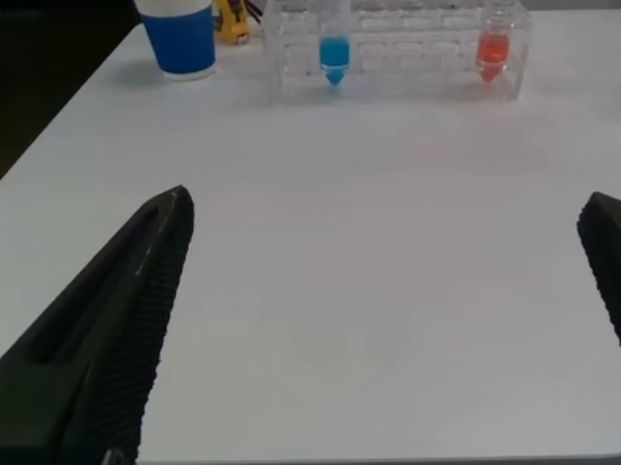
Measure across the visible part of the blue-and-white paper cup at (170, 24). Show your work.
Physical span ≈ 6.2 cm
Edges: (145, 26), (211, 23)
Span in pixels = sqrt((211 - 145)^2 + (26 - 23)^2) = 66 px
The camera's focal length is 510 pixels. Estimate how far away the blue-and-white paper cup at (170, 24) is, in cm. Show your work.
Depth = focal length * physical span / span in pixels = 510 * 6.2 / 66 = 47.9 cm
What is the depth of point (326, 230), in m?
0.34
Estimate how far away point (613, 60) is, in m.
0.54
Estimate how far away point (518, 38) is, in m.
0.45
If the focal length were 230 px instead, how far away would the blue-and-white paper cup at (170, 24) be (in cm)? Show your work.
Depth = focal length * physical span / span in pixels = 230 * 6.2 / 66 = 21.6 cm
